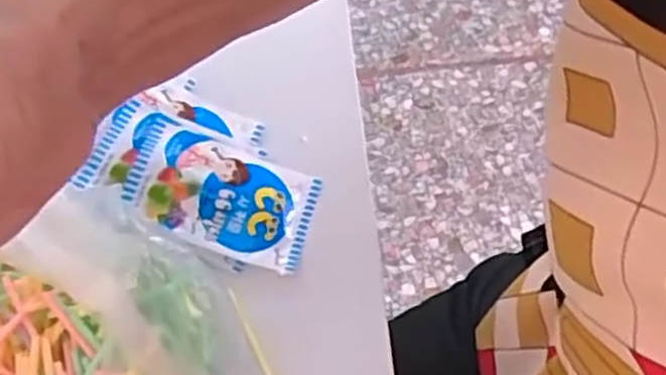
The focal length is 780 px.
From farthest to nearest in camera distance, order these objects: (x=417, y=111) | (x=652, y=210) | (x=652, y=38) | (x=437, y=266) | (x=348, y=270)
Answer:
(x=417, y=111), (x=437, y=266), (x=348, y=270), (x=652, y=210), (x=652, y=38)

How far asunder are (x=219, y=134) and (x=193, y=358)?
142 mm

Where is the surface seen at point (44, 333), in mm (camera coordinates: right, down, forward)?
(-138, 69, 381)

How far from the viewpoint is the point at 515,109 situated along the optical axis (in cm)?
134.9

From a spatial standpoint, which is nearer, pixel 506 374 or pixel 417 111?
pixel 506 374

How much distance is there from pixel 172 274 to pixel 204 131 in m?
0.10

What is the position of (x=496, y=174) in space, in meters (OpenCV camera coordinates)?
(0.266, -0.021, 1.273)

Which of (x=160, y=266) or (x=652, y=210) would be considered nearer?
(x=652, y=210)

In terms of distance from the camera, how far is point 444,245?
1.20 metres

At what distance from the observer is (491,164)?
1.28m

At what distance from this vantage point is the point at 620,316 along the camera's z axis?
0.27 metres

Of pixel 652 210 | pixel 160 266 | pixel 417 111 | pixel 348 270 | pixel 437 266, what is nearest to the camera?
pixel 652 210

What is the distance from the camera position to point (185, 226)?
0.43 m

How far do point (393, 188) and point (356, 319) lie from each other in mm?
833

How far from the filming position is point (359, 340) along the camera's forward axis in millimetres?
429

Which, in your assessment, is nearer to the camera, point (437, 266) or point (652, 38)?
point (652, 38)

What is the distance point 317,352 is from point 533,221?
0.85 metres

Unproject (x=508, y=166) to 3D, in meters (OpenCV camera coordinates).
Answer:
(0.288, -0.035, 1.280)

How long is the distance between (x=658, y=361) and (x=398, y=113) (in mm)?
1113

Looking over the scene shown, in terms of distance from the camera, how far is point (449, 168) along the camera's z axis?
128.1 centimetres

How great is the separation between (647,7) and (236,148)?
0.29 metres

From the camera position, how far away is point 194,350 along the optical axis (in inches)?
15.37

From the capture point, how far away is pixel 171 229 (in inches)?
16.89
